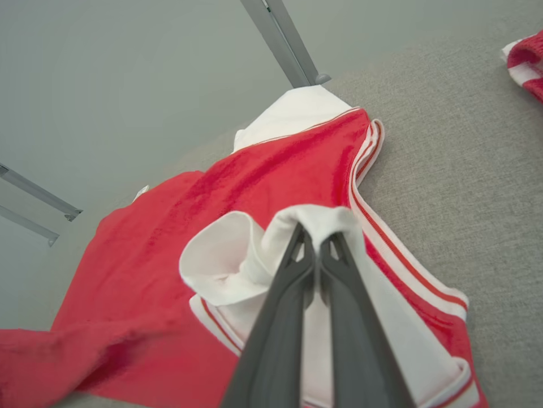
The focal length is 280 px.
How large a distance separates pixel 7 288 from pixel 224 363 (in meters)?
1.071

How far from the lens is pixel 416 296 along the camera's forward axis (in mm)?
137

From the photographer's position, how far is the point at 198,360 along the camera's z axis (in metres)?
0.203

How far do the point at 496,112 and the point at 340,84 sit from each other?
0.194 m

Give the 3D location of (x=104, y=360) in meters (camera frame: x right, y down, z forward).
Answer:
(-0.136, 0.127, 0.242)

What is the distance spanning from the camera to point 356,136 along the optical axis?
229 millimetres

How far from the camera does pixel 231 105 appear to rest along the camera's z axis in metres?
0.741

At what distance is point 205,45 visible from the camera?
2.080 ft

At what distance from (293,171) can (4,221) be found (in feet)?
3.782

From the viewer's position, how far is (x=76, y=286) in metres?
0.363

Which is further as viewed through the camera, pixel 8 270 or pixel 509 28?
pixel 8 270

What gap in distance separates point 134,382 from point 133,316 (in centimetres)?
5.6

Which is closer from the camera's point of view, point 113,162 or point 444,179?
point 444,179

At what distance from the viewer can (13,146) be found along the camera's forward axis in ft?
3.034

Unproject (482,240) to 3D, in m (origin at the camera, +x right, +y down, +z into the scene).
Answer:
(0.116, 0.020, 0.141)

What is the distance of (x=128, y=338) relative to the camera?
0.236 metres

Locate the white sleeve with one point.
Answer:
(223, 267)

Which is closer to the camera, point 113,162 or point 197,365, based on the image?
point 197,365
